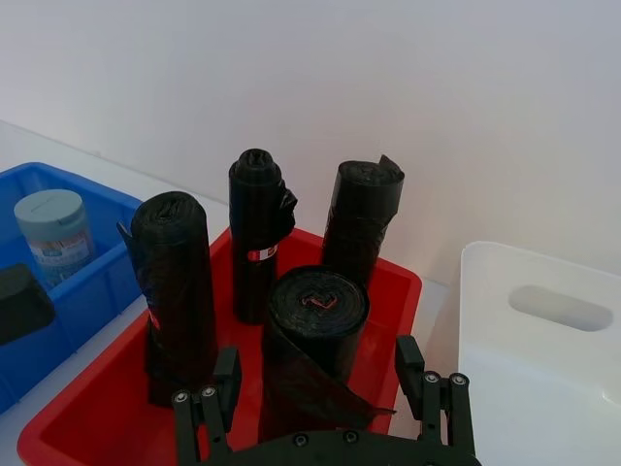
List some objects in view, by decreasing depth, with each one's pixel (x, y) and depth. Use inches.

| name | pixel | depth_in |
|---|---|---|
| white plastic bin | [537, 337] | 13.2 |
| plastic jar | [53, 223] | 12.2 |
| blue plastic bin | [86, 301] | 11.7 |
| black trash bag roll | [262, 207] | 10.6 |
| black trash bag roll | [366, 195] | 10.2 |
| red plastic bin | [104, 416] | 9.4 |
| black trash bag roll | [167, 244] | 7.6 |
| black trash bag roll | [313, 327] | 6.3 |

